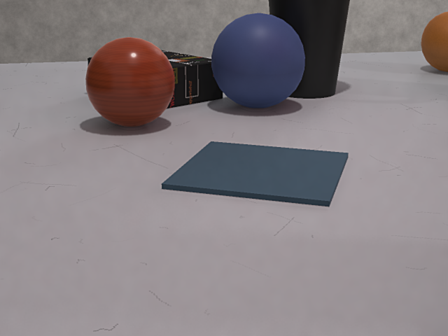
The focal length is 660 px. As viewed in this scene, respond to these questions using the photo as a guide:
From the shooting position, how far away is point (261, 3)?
3.089 m

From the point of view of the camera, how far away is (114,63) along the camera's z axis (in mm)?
398

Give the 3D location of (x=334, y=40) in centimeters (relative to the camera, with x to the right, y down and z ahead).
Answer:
(8.5, -9.8, 50.9)

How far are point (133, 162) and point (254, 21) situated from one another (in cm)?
15.6

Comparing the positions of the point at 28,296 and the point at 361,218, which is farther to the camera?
the point at 361,218

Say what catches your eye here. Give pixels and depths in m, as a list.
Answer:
- ball (257, 60): 0.445 m

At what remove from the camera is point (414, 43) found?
3.221 metres

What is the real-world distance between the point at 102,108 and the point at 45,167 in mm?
76

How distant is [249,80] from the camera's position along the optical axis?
1.478 feet

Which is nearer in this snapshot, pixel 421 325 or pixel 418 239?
pixel 421 325

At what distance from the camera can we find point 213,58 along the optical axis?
18.45 inches

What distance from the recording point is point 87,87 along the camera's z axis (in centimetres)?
41.2

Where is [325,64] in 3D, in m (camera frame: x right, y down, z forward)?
(0.079, -0.080, 0.512)

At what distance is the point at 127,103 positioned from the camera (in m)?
0.401

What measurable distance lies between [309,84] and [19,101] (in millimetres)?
222

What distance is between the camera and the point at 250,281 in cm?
22.7

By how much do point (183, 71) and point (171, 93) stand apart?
6.6 cm

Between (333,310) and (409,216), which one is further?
(409,216)
